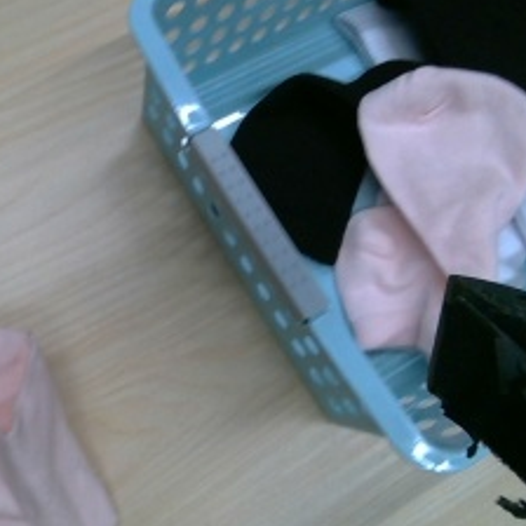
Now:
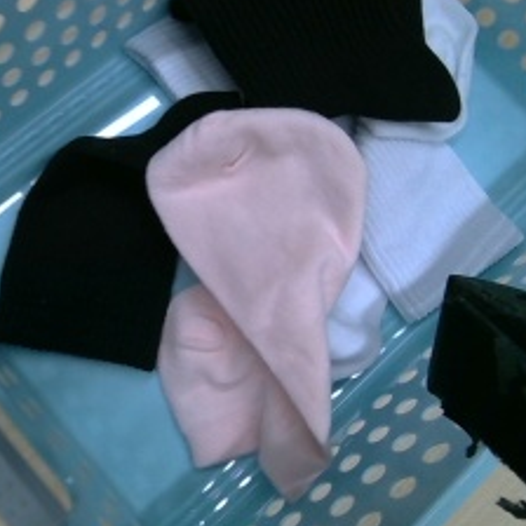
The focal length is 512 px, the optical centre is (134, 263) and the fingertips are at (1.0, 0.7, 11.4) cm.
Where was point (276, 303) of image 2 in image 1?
[457, 219]
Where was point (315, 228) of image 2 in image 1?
[493, 170]
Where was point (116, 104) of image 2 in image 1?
[321, 61]
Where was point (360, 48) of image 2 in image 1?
out of view
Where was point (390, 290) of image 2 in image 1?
out of view
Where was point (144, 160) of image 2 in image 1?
[356, 98]
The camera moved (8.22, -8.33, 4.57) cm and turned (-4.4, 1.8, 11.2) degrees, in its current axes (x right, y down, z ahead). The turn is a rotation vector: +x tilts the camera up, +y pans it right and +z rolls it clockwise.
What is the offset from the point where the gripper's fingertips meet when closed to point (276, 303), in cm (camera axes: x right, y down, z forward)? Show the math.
In image 1: (457, 219)
Lens distortion: small
Corrected for the turn = (457, 219) rotated by (4.4, -1.8, -11.2) degrees = (421, 120)
Parallax in y = 120 - 303 = -183 px
Pixels from centre = 120 - 263 = -143 px
Depth = (focal length * move down - pixels from centre * move ahead) / parallax = (512 * (-8.33) - (-143) * 4.57) / (-183) = (-4264.96 - (-653.51)) / (-183) = -3611.45 / (-183) = 19.7 cm
Right of the camera = (x - centre x) * depth / focal length = (276 - 134) * 19.7 / 512 = 5.5 cm
Down from the camera = (y - centre y) * depth / focal length = (303 - 263) * 19.7 / 512 = 1.5 cm
Offset = (right, down, depth) - fingertips = (5.5, 1.5, 19.7) - (1.0, 0.7, 11.4) = (4.5, 0.8, 8.3) cm
Between the fingers? no
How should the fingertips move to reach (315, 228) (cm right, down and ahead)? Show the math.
In image 1: (493, 170)
Lens distortion: small
Corrected for the turn = (493, 170) rotated by (4.4, -1.8, -11.2) degrees = (449, 64)
Parallax in y = 64 - 228 = -164 px
Pixels from centre = 64 - 263 = -199 px
Depth = (focal length * move down - pixels from centre * move ahead) / parallax = (512 * (-8.33) - (-199) * 4.57) / (-164) = (-4264.96 - (-909.43)) / (-164) = -3355.53 / (-164) = 20.5 cm
Right of the camera = (x - centre x) * depth / focal length = (315 - 134) * 20.5 / 512 = 7.2 cm
Down from the camera = (y - centre y) * depth / focal length = (228 - 263) * 20.5 / 512 = -1.4 cm
Offset = (right, down, depth) - fingertips = (7.2, -1.4, 20.5) - (1.0, 0.7, 11.4) = (6.2, -2.1, 9.1) cm
Between the fingers? no
